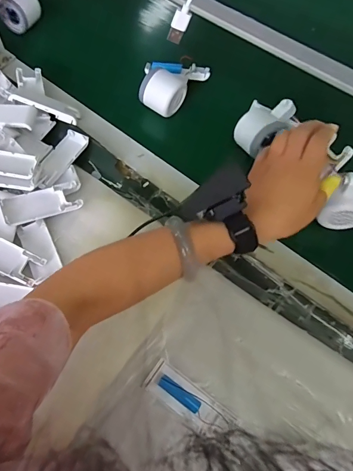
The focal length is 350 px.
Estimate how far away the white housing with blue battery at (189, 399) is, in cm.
38.2
